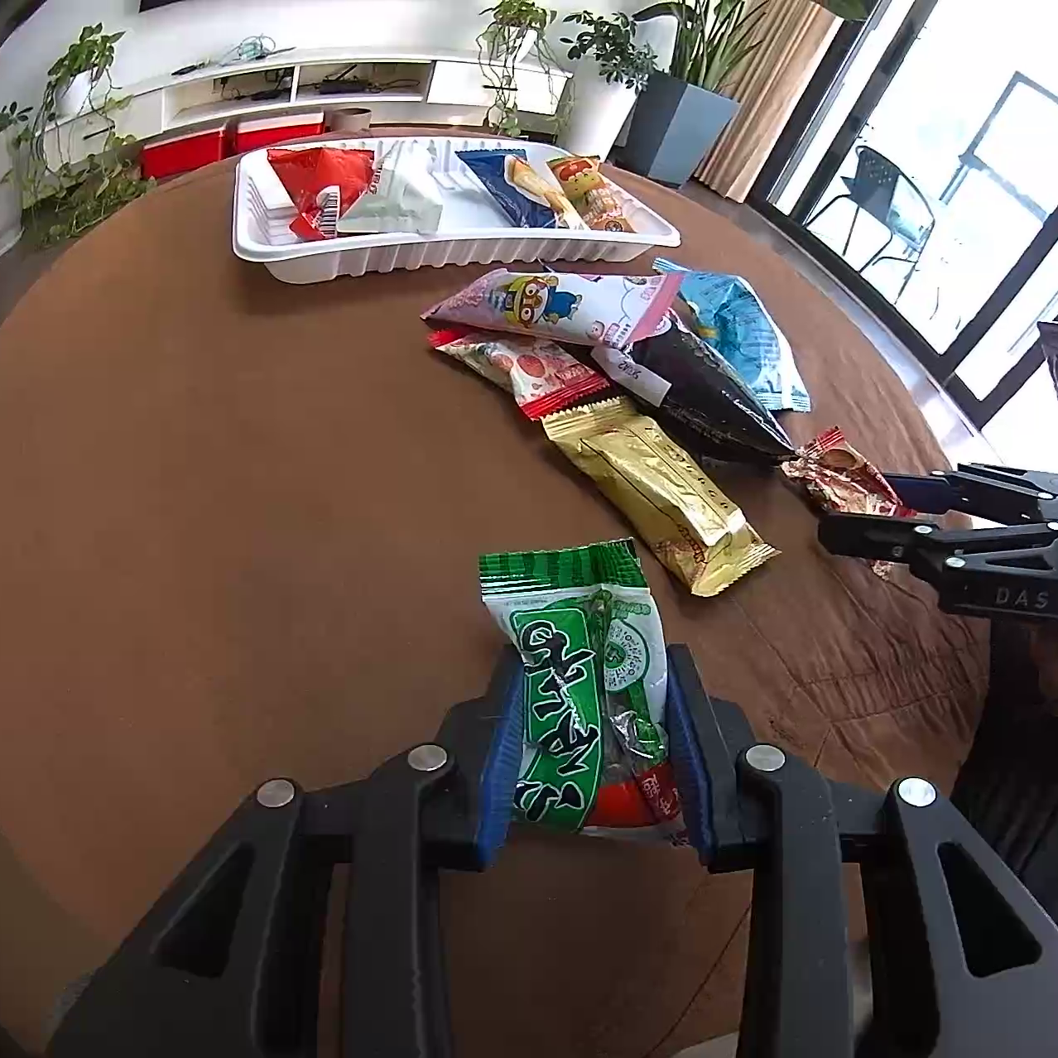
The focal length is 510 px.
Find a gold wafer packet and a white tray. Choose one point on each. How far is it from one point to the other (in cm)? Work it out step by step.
Gold wafer packet: at (690, 525), depth ≈ 18.9 cm
White tray: at (295, 259), depth ≈ 20.1 cm
Difference in the image plane ≈ 23.2 cm
Depth difference = 20.1 - 18.9 = 1.2 cm
Distance = √(difference in the image plane² + depth difference²) = √(23.2² + 1.2²) = 23.2 cm
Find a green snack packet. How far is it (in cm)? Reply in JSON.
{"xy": [579, 614], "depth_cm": 10.8}
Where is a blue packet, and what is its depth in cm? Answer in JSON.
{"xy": [732, 319], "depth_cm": 27.1}
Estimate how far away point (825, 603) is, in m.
0.212
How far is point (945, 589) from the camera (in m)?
0.161
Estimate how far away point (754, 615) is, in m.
0.196
